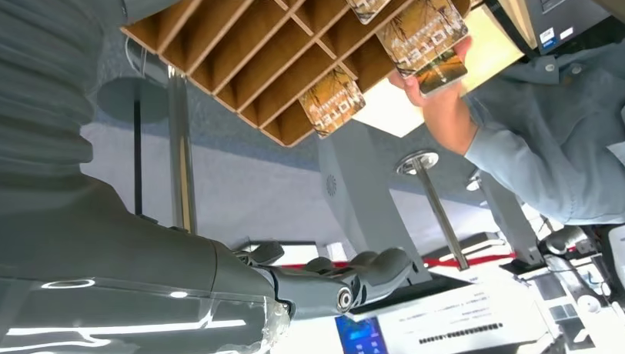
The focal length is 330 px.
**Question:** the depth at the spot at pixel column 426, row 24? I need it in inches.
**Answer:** 9.2

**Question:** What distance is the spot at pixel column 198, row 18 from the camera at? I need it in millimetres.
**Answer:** 262

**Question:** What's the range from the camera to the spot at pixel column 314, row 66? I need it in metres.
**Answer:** 0.269

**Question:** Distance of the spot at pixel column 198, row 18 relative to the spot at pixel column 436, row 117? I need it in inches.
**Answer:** 14.4

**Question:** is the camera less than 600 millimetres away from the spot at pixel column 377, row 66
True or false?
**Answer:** True

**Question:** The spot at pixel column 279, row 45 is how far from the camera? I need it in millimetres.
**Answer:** 266

